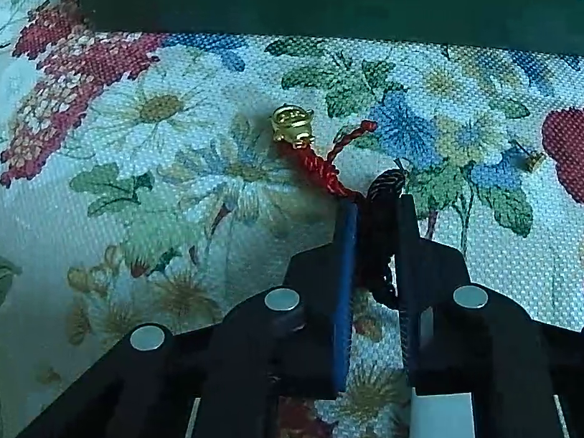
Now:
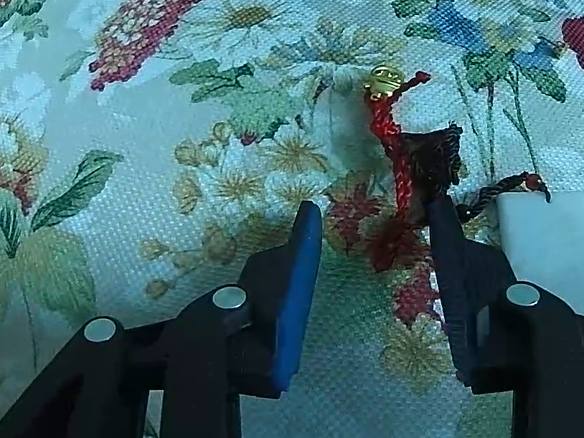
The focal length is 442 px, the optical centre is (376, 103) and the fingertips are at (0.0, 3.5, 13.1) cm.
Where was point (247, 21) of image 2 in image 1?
[156, 115]
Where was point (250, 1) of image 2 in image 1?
[163, 87]
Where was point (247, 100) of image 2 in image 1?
[140, 220]
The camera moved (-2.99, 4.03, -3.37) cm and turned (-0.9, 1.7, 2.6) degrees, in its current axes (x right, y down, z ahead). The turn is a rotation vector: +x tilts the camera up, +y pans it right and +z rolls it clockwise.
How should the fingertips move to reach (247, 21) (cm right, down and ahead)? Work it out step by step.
Match in image 1: (156, 115)
Lens distortion: too large to triangulate
Depth ≈ 17.8 cm
Right of the camera ≈ -5.4 cm
Down from the camera ≈ -3.5 cm
Offset = (right, down, depth) − fingertips = (-5.4, -3.5, 17.8) − (0.0, 3.5, 13.1) = (-5.4, -7.0, 4.7) cm
If I closed now, would that point be between the fingertips? no
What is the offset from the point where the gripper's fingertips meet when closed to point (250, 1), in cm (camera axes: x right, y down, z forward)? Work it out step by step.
Match in image 1: (163, 87)
Lens distortion: too large to triangulate
Depth ≈ 18.5 cm
Right of the camera ≈ -5.6 cm
Down from the camera ≈ -4.5 cm
Offset = (right, down, depth) − fingertips = (-5.6, -4.5, 18.5) − (0.0, 3.5, 13.1) = (-5.6, -8.0, 5.4) cm
If I closed now, would that point be between the fingertips? no
